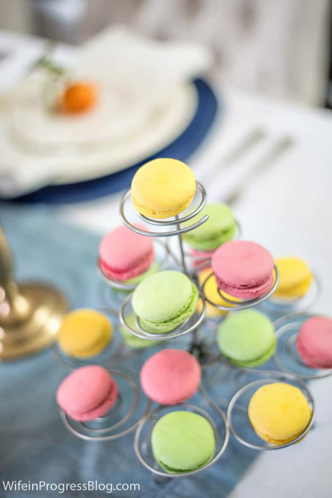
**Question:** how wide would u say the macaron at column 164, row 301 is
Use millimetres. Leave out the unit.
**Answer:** 43

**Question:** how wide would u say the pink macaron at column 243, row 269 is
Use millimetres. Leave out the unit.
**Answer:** 47

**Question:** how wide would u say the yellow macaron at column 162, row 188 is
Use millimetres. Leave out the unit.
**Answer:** 44

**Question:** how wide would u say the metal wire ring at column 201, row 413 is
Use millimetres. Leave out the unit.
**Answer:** 71

